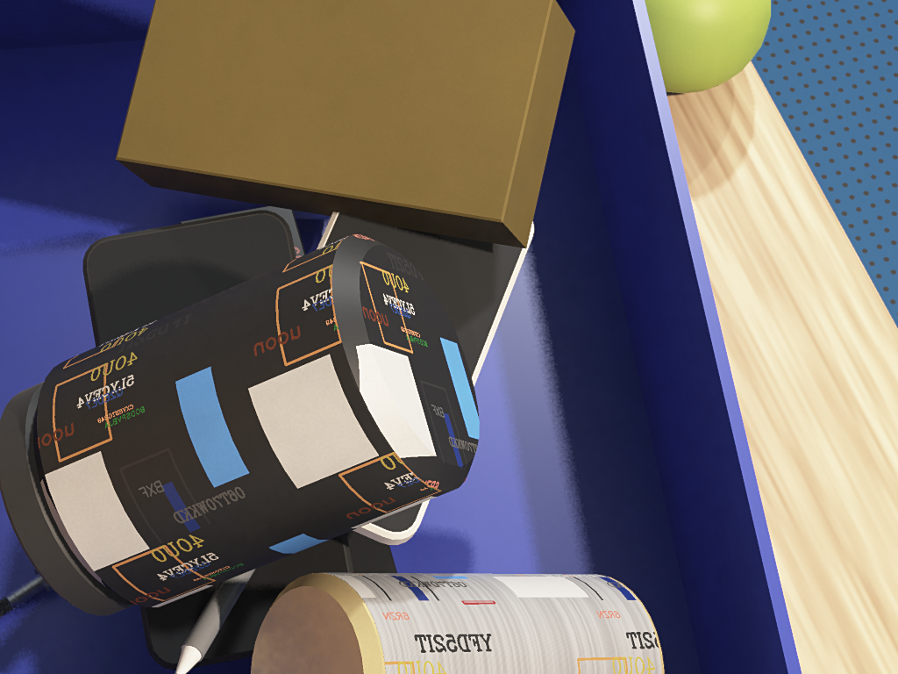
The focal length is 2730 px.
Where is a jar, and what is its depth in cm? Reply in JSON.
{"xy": [239, 430], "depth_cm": 81.8}
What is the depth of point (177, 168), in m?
0.953
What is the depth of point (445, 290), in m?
0.961
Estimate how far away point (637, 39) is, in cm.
100.4
